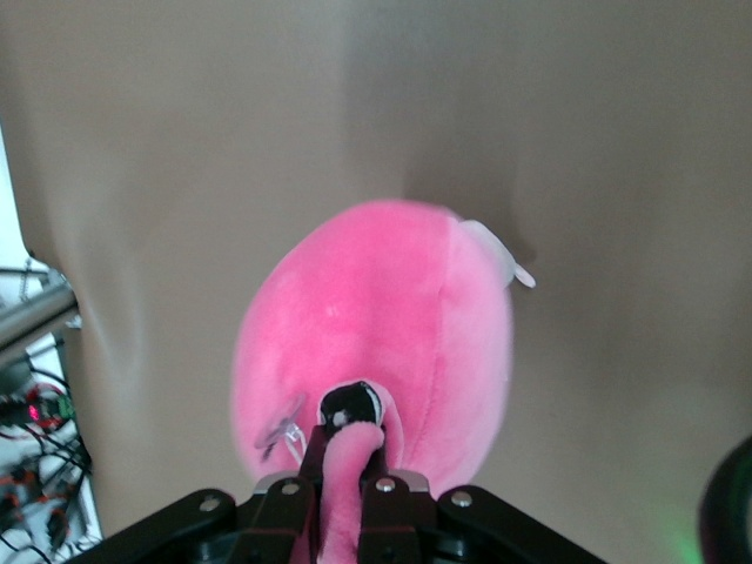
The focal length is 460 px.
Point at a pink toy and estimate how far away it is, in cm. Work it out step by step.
Location: (390, 299)
Opposite edges: (244, 319), (507, 378)
Size in pixels = sqrt((507 - 244)^2 + (378 - 319)^2) = 270 px
True size ≈ 14.3 cm
Distance = focal length * true size / size in pixels = 460 * 14.3 / 270 = 24.4 cm
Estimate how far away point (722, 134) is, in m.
0.48
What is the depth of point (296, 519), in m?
0.10
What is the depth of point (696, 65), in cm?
46.1
